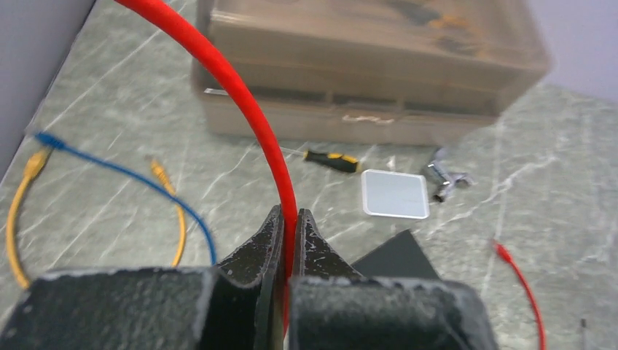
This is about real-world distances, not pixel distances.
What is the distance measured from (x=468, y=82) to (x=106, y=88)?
1.599ft

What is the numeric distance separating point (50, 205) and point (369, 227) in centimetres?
40.8

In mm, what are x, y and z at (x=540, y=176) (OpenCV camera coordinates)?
(438, -2, 587)

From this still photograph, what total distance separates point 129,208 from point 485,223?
1.750ft

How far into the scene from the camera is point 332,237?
44.3 centimetres

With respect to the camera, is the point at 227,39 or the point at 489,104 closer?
the point at 227,39

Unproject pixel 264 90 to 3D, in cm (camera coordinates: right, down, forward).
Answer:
(-5.0, -10.0, 36.5)

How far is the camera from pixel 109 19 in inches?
18.97

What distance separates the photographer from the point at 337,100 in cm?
38.1

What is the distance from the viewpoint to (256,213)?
1.407 ft

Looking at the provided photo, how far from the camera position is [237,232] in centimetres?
41.3

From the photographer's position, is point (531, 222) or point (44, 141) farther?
point (531, 222)

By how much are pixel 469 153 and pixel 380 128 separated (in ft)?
0.727

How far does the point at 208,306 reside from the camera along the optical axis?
0.034 meters

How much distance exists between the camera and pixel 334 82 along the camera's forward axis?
0.365m

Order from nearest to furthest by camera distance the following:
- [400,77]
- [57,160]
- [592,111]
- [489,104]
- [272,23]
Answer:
[272,23], [400,77], [57,160], [489,104], [592,111]

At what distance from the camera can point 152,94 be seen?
454mm
